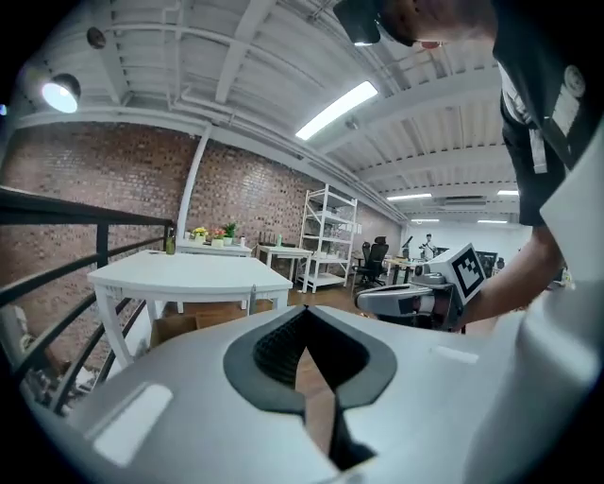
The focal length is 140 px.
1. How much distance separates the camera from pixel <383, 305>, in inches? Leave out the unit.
6.7
